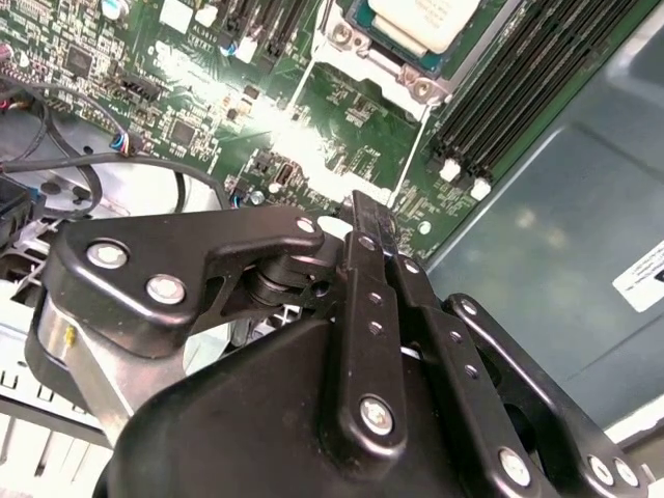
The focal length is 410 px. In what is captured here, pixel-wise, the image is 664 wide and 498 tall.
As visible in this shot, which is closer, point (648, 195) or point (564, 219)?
point (648, 195)

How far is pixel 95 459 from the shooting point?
0.46 metres

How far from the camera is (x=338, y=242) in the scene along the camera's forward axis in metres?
0.13

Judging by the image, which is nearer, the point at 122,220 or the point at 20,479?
the point at 122,220

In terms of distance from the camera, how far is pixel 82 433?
23.3 cm

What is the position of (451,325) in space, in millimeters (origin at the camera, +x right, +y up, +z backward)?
(29, -19, -99)

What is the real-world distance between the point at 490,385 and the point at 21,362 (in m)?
0.23

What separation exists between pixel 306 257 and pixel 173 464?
69mm

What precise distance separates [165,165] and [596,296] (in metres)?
0.21

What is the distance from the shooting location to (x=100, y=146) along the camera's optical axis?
24.2 centimetres

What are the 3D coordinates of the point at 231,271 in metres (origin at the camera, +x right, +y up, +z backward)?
(-0.023, -0.006, -0.096)

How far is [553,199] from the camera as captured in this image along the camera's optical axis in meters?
0.19

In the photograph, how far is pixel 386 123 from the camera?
21.6cm

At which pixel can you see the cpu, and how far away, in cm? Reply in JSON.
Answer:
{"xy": [426, 22], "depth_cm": 18.2}

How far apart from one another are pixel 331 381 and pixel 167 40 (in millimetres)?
195

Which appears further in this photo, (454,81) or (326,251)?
(454,81)

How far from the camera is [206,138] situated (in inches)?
8.82

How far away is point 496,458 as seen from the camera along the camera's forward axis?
0.211ft
